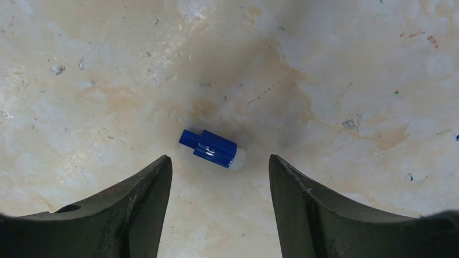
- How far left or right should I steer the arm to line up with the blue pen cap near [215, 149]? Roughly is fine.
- left by 3 millimetres
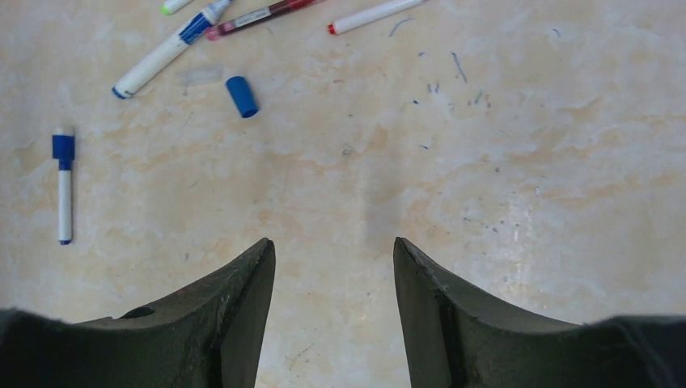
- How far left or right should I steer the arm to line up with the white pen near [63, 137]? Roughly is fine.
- left by 255 millimetres
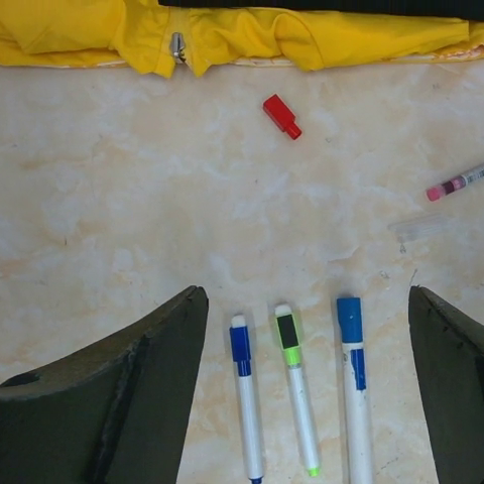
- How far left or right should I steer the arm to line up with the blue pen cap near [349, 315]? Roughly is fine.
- right by 29 millimetres
